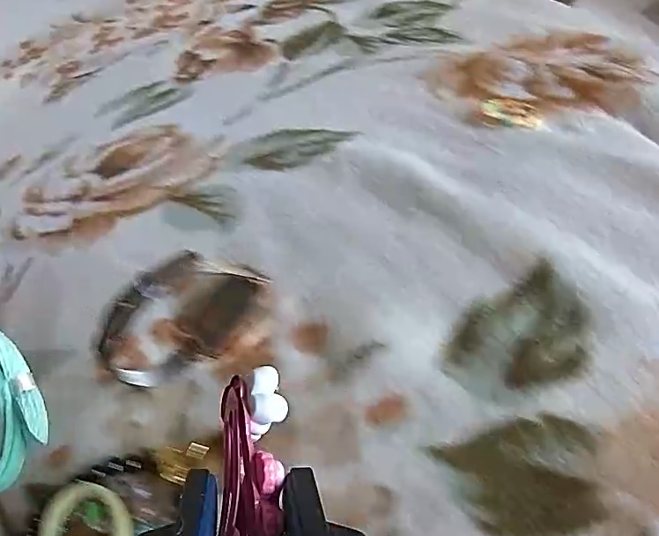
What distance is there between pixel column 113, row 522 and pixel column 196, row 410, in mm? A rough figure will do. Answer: 52 mm
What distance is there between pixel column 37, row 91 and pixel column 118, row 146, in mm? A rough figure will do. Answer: 206 mm
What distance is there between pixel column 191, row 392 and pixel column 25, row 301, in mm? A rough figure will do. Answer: 132 mm
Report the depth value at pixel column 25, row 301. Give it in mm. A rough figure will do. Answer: 259 mm
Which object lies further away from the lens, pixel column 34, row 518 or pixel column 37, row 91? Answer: pixel column 37, row 91
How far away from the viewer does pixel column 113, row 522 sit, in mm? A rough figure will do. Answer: 156 mm
